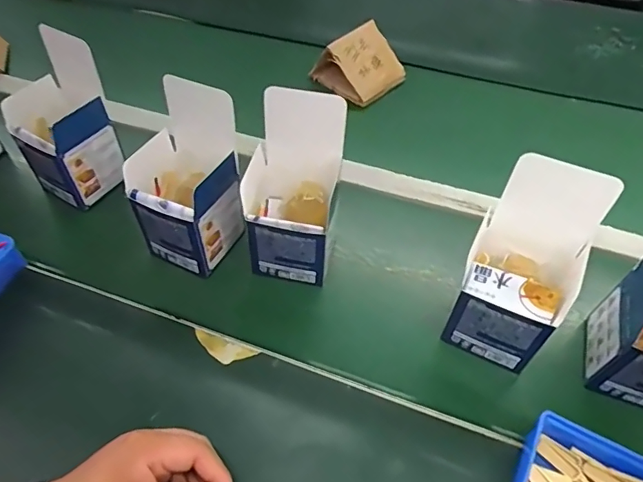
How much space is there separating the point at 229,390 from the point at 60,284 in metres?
0.207

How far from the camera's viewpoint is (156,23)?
0.968 metres

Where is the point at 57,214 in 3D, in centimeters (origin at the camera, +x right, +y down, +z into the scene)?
(-33.2, -3.3, 60.0)

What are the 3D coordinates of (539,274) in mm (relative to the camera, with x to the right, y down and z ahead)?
(195, 30, 443)

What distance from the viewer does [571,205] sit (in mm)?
421

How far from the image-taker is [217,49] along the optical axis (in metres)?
0.998

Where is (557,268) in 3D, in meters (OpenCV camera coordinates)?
(0.216, 0.026, 0.454)

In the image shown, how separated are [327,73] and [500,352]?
502 mm

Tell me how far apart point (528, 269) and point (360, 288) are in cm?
17.3

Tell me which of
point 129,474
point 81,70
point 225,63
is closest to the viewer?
point 129,474

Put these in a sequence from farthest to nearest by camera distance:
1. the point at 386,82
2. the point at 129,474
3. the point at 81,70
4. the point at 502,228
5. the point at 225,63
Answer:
the point at 225,63 → the point at 386,82 → the point at 81,70 → the point at 502,228 → the point at 129,474

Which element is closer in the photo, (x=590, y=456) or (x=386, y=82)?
(x=590, y=456)

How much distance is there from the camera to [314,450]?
435 mm

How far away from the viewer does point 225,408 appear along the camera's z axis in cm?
45.9

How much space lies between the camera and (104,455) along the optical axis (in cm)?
34.8

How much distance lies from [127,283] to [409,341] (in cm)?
32.7

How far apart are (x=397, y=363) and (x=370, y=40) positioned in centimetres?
49.3

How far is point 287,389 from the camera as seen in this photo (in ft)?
1.519

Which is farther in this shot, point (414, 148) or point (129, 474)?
point (414, 148)

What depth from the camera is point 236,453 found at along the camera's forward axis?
0.440 metres

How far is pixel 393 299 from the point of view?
0.524 m

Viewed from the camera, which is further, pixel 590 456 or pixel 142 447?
pixel 590 456

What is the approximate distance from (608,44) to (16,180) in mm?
945
